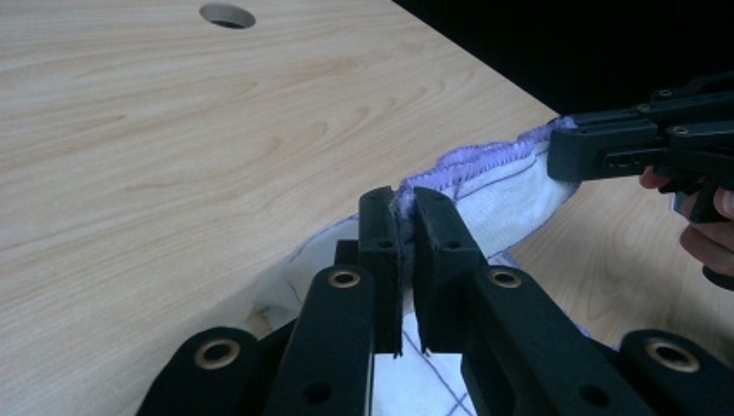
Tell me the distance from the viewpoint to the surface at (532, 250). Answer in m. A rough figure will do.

The depth is 0.26 m.

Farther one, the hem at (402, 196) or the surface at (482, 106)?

That would be the surface at (482, 106).

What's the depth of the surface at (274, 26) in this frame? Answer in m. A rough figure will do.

The depth is 0.36 m.

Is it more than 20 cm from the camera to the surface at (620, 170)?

No.

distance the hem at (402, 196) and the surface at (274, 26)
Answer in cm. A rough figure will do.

33 cm or so.

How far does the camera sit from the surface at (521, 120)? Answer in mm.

I'd say 387 mm.

